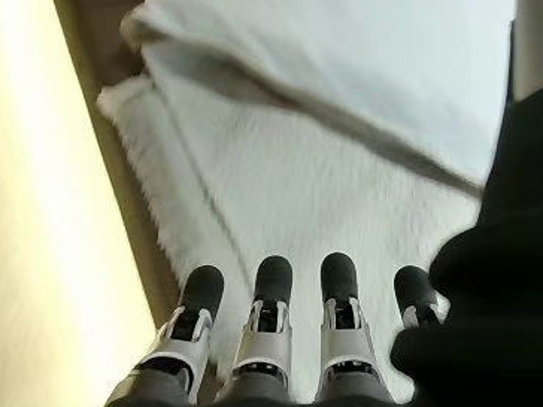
What's the camera's distance to the spot at (237, 148)? Roughly is fine. Don't use digits.
forty-six centimetres

How far into the scene is the spot at (237, 242), counting from the camera? Roughly is fine. Don't use digits.
forty-four centimetres

When you look at this picture and think about how far things are from the camera, which would you say is nearer, the spot at (269, 105) or the spot at (91, 96)?
the spot at (269, 105)

does the spot at (266, 27) sit further than 20 centimetres away from the lens
True or false?
true

what is distance of the spot at (84, 14) to the camera
Roughly is fine. Don't use digits.
fifty-four centimetres

